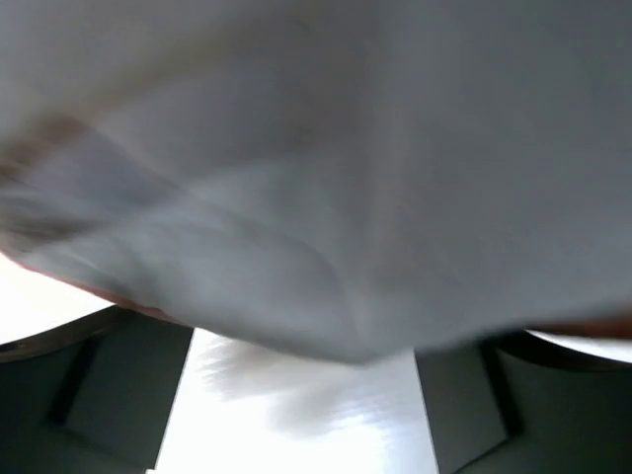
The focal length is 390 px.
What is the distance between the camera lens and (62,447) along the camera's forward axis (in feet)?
0.241

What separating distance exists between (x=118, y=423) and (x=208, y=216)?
0.181 feet

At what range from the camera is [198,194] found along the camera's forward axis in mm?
106

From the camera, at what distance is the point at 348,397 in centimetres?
18.2

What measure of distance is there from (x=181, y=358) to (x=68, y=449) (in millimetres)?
57

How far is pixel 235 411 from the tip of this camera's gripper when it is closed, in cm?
8.0

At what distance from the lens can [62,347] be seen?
7.7 centimetres

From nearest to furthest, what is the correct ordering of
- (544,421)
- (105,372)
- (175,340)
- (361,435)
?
(544,421), (105,372), (175,340), (361,435)

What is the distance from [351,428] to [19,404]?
0.150 metres

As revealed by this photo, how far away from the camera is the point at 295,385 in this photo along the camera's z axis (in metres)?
0.183

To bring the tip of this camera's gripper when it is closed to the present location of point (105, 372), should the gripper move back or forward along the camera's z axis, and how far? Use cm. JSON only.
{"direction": "back", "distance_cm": 6.4}

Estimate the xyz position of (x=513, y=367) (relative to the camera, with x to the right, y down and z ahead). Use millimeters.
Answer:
(36, 23, 69)

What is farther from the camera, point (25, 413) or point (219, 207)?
point (219, 207)

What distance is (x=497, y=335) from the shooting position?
8.7 cm

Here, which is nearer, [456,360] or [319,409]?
[456,360]

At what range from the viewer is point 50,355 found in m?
0.070

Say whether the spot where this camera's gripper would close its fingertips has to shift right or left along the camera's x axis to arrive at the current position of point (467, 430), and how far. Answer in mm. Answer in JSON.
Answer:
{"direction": "right", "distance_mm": 41}

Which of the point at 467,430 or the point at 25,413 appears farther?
the point at 467,430

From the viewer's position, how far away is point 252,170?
105mm

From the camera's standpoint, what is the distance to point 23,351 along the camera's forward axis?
0.074m

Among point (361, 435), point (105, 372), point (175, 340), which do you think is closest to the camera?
point (105, 372)

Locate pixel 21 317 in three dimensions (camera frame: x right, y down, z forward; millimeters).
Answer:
(-145, 38, 188)

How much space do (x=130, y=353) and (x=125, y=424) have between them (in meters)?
0.017

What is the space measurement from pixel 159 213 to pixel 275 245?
0.033 meters

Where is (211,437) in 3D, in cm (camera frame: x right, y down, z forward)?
(-5.0, 9.4, 18.3)

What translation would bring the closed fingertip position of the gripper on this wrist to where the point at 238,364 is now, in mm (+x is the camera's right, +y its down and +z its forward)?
(-31, 42, 34)
